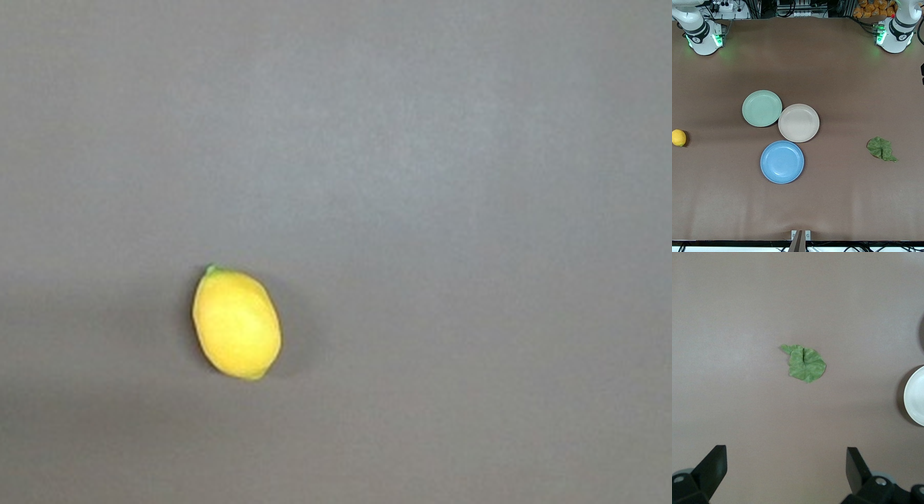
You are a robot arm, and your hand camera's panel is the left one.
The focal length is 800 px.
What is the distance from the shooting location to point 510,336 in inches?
25.63

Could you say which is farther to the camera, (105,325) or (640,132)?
(640,132)

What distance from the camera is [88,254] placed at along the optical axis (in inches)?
23.88

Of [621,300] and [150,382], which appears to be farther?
[621,300]

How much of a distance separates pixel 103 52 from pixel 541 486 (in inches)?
19.46

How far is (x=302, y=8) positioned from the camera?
0.616 meters

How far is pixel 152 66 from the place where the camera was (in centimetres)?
60.4

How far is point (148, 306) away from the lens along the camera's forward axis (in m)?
0.614

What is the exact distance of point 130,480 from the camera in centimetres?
62.1

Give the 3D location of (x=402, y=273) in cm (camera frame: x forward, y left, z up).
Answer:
(63.7, -5.2, -1.7)

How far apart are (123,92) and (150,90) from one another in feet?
0.068

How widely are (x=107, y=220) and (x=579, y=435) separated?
1.370 ft

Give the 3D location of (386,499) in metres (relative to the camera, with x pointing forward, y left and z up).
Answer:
(0.647, -0.040, -0.200)

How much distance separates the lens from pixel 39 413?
60.9 centimetres

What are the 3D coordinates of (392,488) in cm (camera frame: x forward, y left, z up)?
(64.7, -4.5, -19.2)

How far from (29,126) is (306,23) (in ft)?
0.750

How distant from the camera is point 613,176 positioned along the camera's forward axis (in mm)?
653

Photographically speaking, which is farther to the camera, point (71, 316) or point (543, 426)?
point (543, 426)

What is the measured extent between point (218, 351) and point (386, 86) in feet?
0.797

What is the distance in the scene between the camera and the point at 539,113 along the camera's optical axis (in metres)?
0.643

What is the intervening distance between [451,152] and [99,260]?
290mm
